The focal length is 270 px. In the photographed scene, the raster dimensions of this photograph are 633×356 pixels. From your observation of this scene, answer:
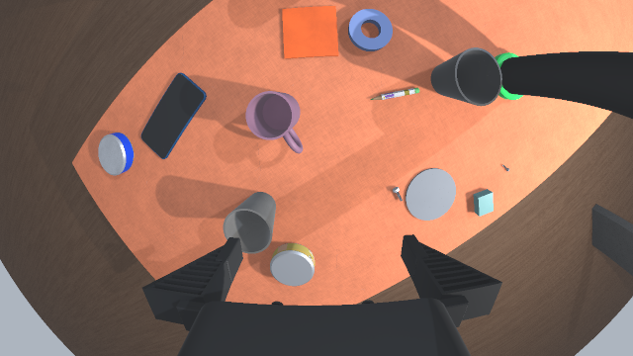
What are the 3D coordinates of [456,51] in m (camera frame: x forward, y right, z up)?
(0.386, 0.245, 0.221)

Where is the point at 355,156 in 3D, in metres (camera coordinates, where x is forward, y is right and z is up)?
(0.447, 0.066, 0.036)

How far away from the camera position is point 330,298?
21.20 inches

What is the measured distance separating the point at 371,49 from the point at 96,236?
1.897m

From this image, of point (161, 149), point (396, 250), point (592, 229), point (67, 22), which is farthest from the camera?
point (592, 229)

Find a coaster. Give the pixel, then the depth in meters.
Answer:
(430, 194), 0.459 meters

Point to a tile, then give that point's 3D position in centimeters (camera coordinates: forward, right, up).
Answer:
(310, 32), at (38.4, -1.0, 23.4)

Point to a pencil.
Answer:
(397, 94)

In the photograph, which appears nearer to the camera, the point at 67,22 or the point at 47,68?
the point at 67,22

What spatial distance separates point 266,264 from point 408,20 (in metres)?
0.529

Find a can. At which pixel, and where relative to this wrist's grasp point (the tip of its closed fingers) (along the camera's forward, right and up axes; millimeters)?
[292, 264], offset (315, -48, -116)

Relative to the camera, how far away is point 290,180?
462 millimetres

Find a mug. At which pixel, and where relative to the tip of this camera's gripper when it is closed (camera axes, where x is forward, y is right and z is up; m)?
[274,118], offset (0.270, -0.072, 0.142)

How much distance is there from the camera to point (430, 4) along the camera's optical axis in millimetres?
363

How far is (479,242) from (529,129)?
1.045m

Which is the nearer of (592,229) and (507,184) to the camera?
(507,184)

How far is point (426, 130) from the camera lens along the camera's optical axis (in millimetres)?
430

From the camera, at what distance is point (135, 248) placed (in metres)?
0.522

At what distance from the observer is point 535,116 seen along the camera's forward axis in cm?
40.9

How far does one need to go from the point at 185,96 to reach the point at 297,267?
1.213ft

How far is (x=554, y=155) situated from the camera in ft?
1.413

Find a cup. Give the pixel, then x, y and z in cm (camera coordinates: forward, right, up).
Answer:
(252,222), at (45.9, -11.3, -8.0)

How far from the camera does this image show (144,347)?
1643 millimetres
